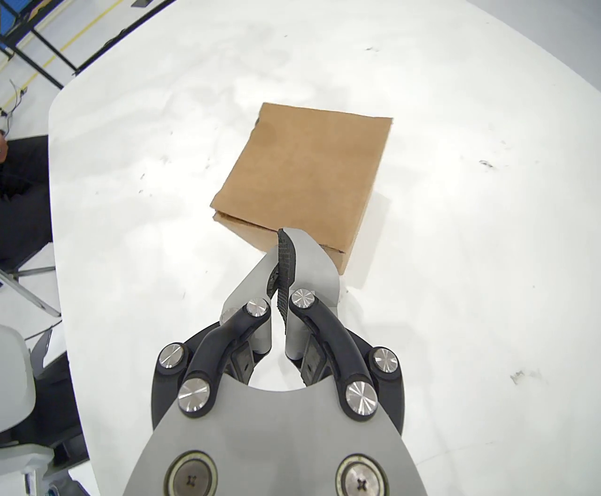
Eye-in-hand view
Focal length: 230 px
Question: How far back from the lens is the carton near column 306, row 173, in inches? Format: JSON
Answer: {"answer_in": 4.8}

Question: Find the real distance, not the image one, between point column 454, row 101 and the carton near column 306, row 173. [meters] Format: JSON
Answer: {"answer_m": 0.190}

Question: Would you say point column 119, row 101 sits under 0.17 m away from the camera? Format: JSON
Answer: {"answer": false}

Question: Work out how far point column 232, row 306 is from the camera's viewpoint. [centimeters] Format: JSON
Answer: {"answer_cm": 8.6}

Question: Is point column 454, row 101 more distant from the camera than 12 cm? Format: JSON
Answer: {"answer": true}

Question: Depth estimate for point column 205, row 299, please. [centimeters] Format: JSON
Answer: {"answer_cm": 20.9}

